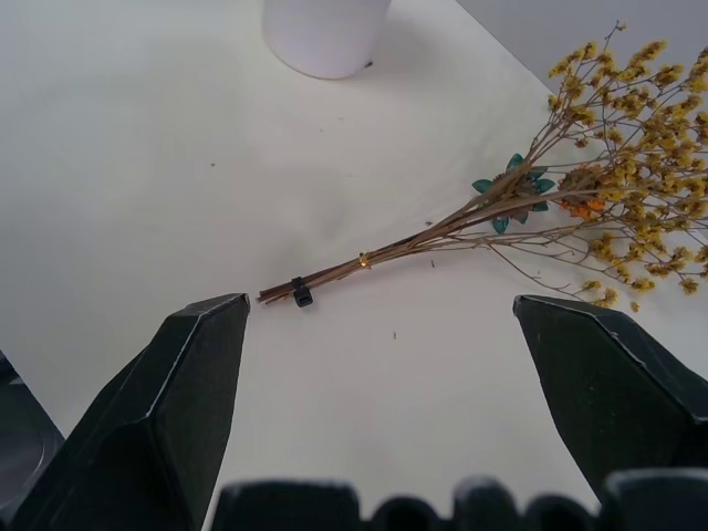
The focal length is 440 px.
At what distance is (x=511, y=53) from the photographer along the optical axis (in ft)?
1.364

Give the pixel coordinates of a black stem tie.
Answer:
(300, 292)

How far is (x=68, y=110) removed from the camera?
23.2 cm

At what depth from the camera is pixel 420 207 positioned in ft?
0.937

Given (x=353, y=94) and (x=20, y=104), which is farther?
(x=353, y=94)

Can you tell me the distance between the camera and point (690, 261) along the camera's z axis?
34.2 centimetres

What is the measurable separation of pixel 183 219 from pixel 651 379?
214mm

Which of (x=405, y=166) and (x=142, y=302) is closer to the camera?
(x=142, y=302)

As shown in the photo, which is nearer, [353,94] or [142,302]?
[142,302]

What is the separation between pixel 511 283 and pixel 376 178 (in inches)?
4.37

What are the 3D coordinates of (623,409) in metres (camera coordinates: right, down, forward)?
(0.044, 0.023, 0.069)

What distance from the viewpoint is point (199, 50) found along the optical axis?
28.2 cm

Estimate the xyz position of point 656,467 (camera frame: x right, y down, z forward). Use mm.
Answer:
(45, 30, 63)

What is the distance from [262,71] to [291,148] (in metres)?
0.065

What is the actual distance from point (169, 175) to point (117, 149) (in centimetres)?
3.0

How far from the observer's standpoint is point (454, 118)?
337 mm

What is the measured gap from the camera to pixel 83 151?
0.740 ft

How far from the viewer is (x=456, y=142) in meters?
0.325
